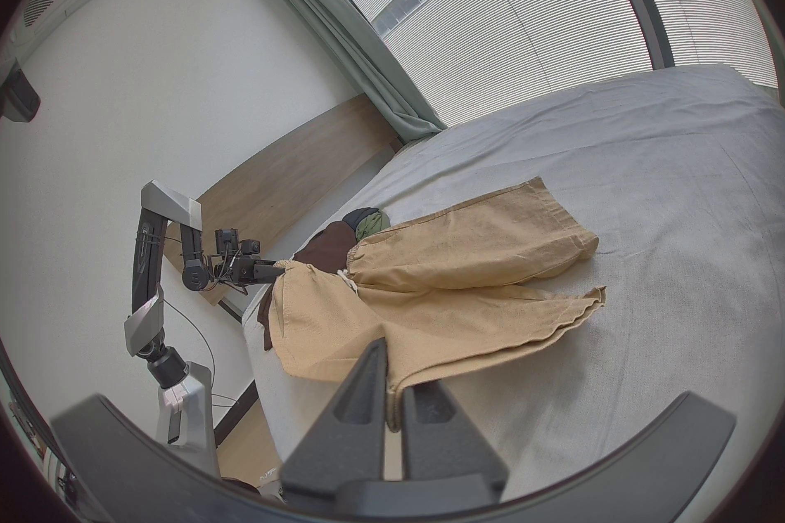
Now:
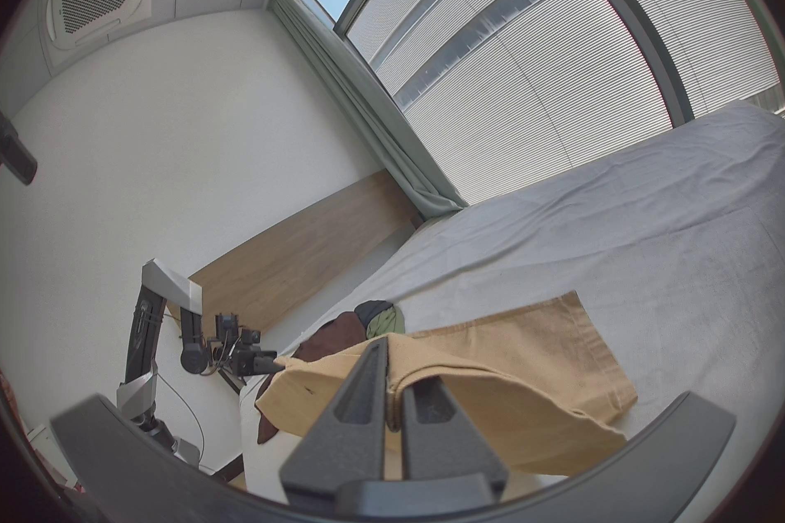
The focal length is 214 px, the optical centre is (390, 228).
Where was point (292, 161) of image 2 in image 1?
[267, 90]
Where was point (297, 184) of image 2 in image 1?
[275, 112]
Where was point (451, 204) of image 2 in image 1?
[430, 126]
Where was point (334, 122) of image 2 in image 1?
[308, 49]
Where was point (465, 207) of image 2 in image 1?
[444, 129]
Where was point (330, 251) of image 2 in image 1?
[314, 175]
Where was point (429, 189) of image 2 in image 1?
[408, 111]
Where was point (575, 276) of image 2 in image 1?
[542, 168]
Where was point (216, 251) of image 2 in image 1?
[201, 187]
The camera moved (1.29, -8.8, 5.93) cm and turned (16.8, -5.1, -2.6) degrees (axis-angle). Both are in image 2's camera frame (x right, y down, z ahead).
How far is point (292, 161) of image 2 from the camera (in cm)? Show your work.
In image 1: (267, 90)
Lens distortion: too large to triangulate
Depth by eye ≈ 113.7 cm
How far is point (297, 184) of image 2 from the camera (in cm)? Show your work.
In image 1: (275, 112)
Lens distortion: too large to triangulate
Depth by eye ≈ 112.8 cm
